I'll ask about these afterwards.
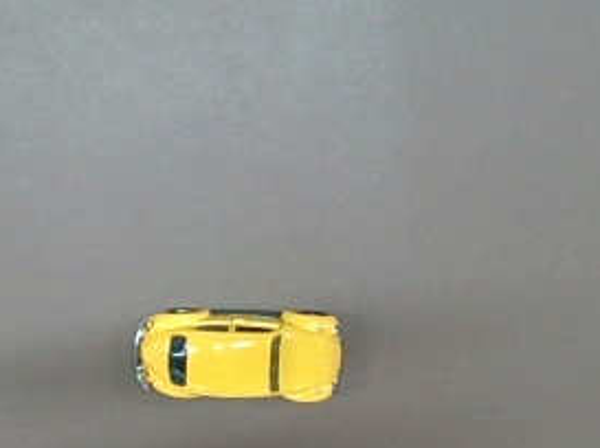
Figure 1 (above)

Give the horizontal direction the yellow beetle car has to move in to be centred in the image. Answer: right
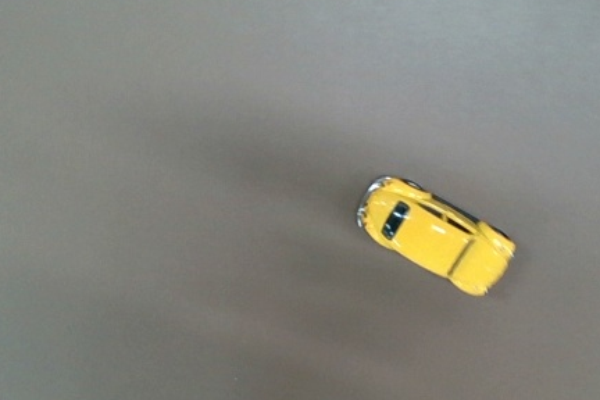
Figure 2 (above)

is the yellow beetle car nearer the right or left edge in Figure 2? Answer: right
